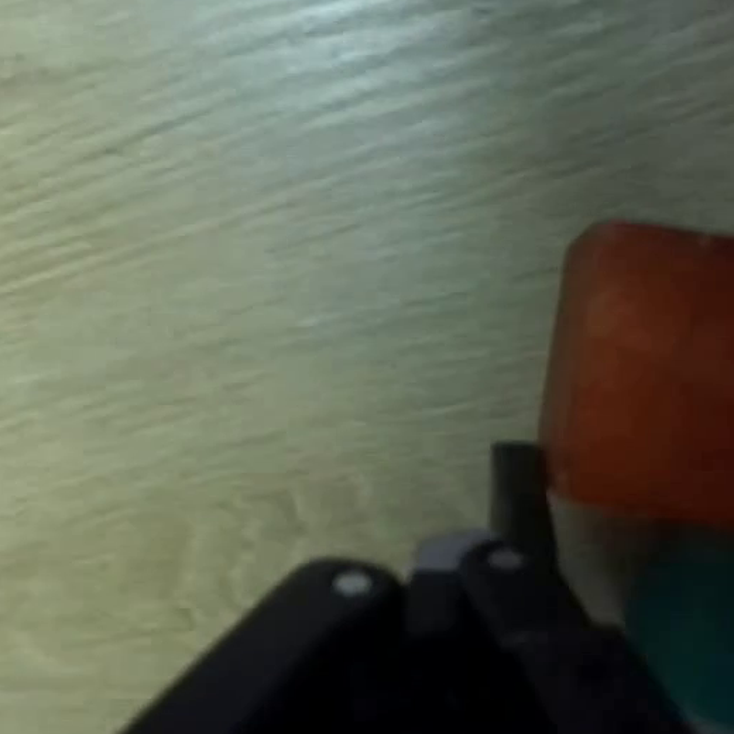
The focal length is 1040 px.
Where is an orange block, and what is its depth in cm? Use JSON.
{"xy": [710, 347], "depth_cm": 15.1}
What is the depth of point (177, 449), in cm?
24.7
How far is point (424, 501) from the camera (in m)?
0.248
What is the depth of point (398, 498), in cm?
24.8
